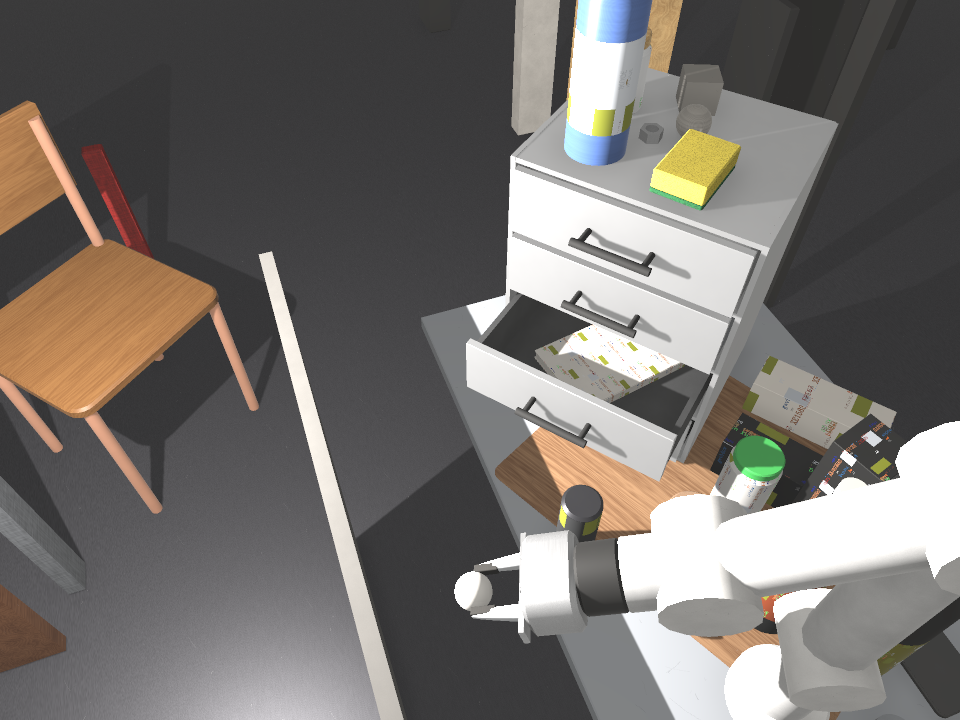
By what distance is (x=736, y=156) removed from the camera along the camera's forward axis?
841 mm

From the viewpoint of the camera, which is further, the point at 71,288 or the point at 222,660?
the point at 71,288

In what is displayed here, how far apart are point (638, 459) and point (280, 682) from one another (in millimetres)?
1107

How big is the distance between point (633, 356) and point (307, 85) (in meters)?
2.709

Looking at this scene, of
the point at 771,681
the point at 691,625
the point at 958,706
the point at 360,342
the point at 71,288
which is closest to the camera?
the point at 691,625

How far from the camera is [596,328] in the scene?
1102 millimetres

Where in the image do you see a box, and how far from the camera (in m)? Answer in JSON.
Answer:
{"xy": [809, 403], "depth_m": 1.091}

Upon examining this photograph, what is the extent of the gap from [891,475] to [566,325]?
48.5 cm

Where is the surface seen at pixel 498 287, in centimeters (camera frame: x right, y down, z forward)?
(6.2, -24.3, 242.3)

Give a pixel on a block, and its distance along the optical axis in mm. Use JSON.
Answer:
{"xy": [699, 86], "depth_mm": 908}

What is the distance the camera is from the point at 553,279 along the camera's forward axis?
0.969 metres

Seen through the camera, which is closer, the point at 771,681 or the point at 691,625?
the point at 691,625

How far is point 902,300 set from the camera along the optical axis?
2.381 meters

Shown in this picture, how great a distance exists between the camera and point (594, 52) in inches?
30.19

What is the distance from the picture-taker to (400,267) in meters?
2.487

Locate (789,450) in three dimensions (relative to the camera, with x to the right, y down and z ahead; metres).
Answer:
(0.437, 0.128, 1.022)

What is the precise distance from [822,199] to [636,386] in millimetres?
2097

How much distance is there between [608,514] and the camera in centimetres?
104.5

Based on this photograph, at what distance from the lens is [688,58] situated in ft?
11.200
